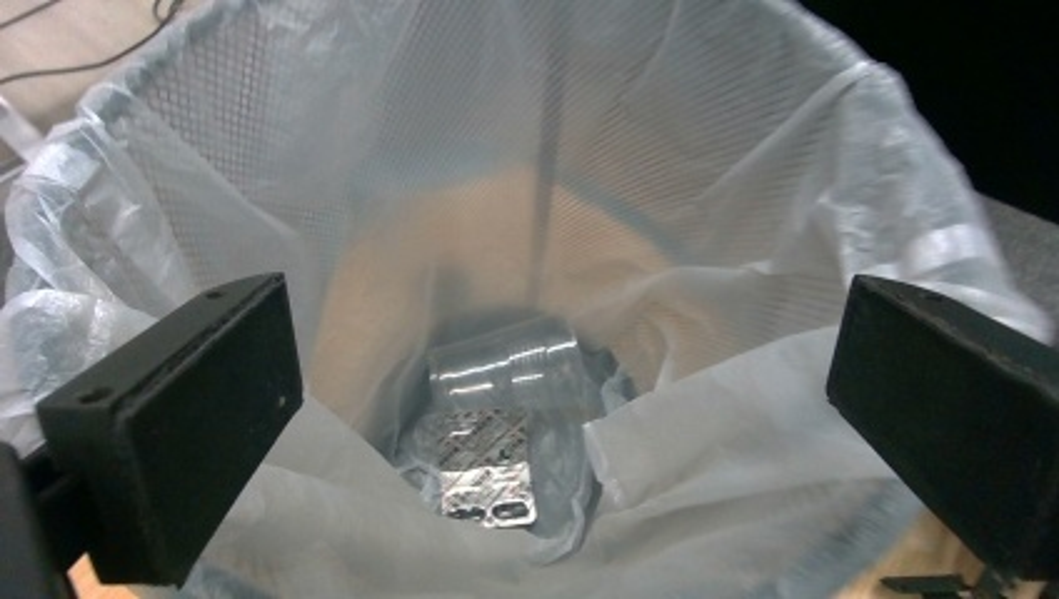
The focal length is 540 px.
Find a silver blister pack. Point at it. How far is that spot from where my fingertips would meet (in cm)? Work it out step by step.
Where the fingertips would meet: pixel (578, 309), depth ≈ 11.2 cm
Silver blister pack: pixel (480, 440), depth ≈ 35.5 cm
Ahead = object depth − fingertip depth = 35.5 − 11.2 = 24.3 cm
Right of the fingertips ≈ -4.2 cm
Down from the fingertips ≈ 9.0 cm
Distance = √(ahead² + right² + down²) = √(24.3² + (-4.2)² + 9.0²) = 26.3 cm
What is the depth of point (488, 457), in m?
0.350
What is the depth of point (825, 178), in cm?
16.7
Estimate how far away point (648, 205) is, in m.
0.269
